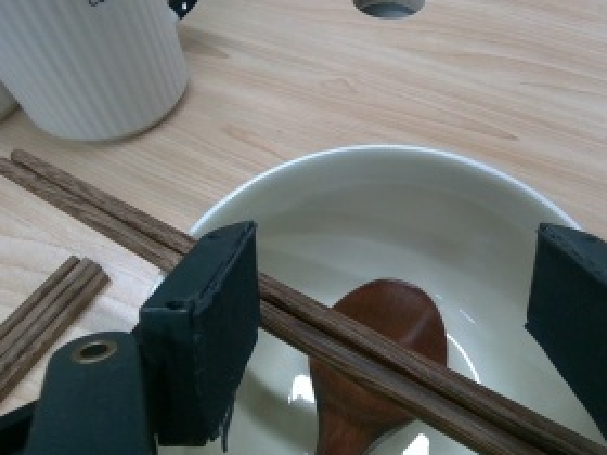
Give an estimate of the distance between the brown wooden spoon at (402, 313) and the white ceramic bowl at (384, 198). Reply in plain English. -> Straight-line distance, the brown wooden spoon at (402, 313) to the white ceramic bowl at (384, 198): 1.5 in.
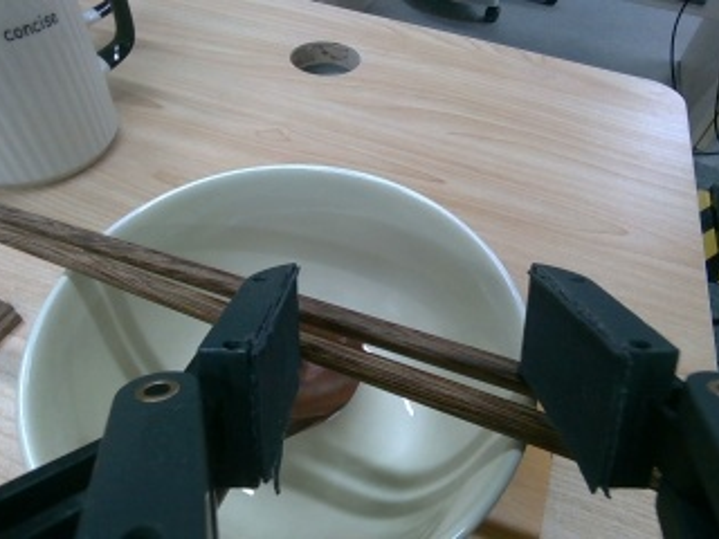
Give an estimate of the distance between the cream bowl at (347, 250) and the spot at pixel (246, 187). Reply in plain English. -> Straight-line distance, the cream bowl at (347, 250) to the spot at pixel (246, 187): 1.6 in.
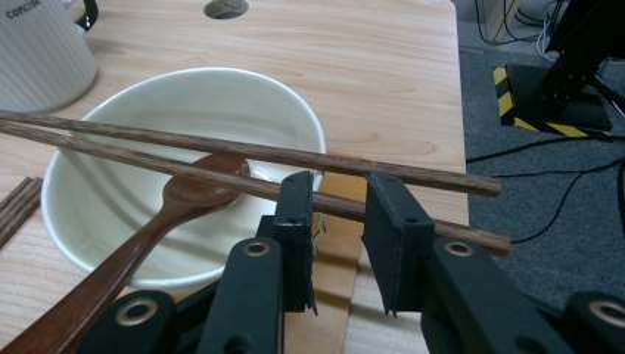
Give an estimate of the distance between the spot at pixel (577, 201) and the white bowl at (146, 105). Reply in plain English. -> Straight-line distance, the spot at pixel (577, 201) to the white bowl at (146, 105): 44.6 in.
